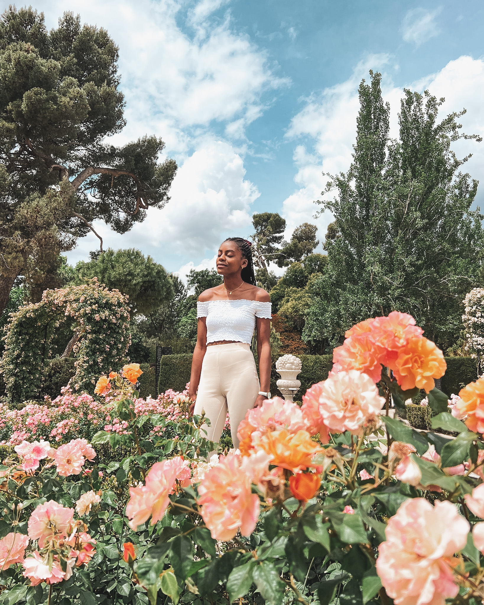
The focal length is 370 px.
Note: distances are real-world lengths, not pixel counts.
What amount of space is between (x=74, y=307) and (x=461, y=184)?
10835 millimetres

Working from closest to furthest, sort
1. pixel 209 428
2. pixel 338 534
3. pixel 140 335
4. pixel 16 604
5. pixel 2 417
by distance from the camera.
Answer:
pixel 338 534, pixel 16 604, pixel 209 428, pixel 2 417, pixel 140 335

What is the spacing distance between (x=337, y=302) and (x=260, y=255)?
11.3 metres

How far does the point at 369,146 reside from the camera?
34.9ft

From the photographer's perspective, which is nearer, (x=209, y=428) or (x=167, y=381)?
(x=209, y=428)

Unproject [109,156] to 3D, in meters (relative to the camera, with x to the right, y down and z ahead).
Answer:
(-5.36, -5.92, 15.19)

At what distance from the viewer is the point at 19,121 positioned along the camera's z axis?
11914mm

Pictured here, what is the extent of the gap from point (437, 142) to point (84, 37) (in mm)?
12940

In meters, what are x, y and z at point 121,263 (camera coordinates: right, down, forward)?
(-4.42, -1.41, 13.71)

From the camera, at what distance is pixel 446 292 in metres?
10.0

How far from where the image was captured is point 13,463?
1.30 meters

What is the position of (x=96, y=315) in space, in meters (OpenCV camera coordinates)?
(-2.92, 0.26, 7.52)

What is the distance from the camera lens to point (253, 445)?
602 millimetres

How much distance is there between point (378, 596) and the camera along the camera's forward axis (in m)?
0.74

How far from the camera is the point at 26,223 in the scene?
11.7m

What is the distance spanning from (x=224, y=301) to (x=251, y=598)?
5.24 ft

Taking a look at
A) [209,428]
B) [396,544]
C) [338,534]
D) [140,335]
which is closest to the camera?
[396,544]

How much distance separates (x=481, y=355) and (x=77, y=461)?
32.2 ft

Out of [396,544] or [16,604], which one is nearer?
[396,544]

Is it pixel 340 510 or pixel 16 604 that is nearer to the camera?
pixel 340 510

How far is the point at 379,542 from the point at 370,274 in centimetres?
973

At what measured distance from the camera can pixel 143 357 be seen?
16.6m

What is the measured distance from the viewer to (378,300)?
946 centimetres
